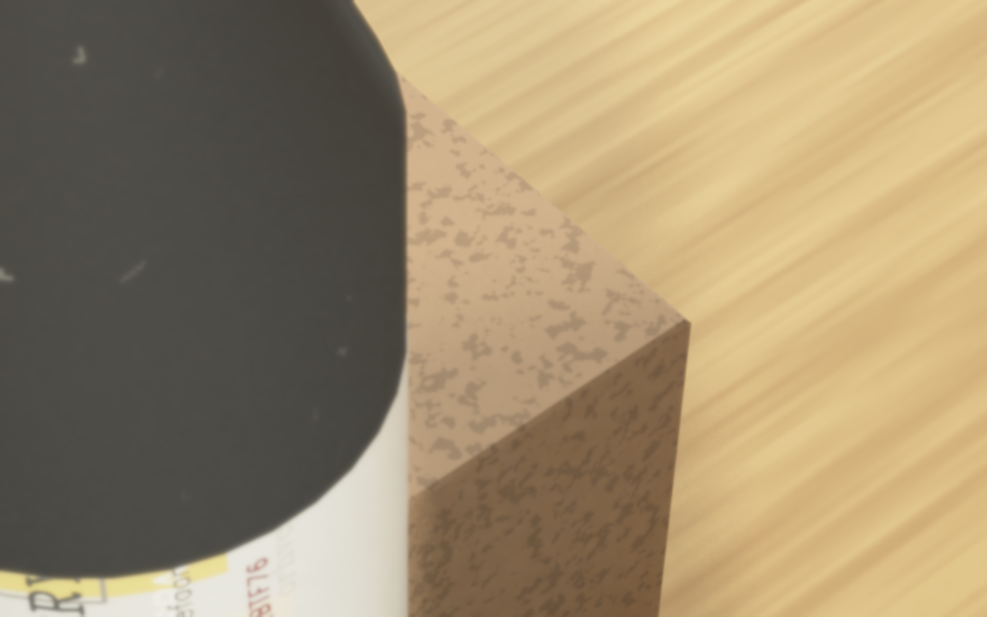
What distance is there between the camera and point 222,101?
1.008 feet

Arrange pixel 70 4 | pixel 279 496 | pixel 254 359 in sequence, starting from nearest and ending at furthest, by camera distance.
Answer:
pixel 70 4 → pixel 254 359 → pixel 279 496

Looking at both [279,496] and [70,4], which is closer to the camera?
[70,4]

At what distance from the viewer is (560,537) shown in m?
0.470

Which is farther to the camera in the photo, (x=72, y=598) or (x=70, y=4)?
(x=72, y=598)

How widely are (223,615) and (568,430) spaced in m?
0.109

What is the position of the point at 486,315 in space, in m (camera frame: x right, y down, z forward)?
(-0.001, 0.001, 0.455)

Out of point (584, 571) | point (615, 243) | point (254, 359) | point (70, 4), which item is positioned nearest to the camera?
point (70, 4)

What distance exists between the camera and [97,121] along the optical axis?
0.989 feet

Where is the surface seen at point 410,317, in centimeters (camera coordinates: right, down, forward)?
(-1.3, 0.1, 45.4)

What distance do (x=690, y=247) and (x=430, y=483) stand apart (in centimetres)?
16.2

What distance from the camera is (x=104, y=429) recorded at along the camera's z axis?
0.320 meters

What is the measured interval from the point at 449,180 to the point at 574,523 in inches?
2.34

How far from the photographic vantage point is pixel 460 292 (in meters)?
0.458

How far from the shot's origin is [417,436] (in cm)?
43.8

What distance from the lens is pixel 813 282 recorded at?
576 mm

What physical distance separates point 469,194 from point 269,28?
163 millimetres

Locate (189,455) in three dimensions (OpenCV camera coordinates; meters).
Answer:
(-0.034, 0.017, 0.327)

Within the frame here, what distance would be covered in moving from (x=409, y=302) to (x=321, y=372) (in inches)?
4.88

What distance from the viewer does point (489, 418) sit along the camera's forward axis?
44.1 centimetres

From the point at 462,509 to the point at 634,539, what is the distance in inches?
2.21

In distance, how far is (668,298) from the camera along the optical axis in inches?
22.55

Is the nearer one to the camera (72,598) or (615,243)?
(72,598)
